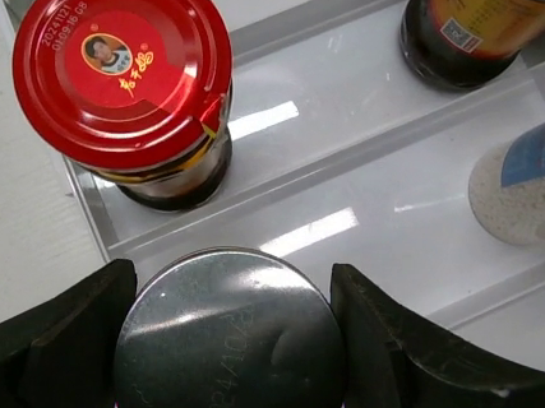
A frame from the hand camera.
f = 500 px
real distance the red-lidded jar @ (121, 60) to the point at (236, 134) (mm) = 141
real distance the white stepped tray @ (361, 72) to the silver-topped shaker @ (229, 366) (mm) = 226
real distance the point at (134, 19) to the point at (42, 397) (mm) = 111
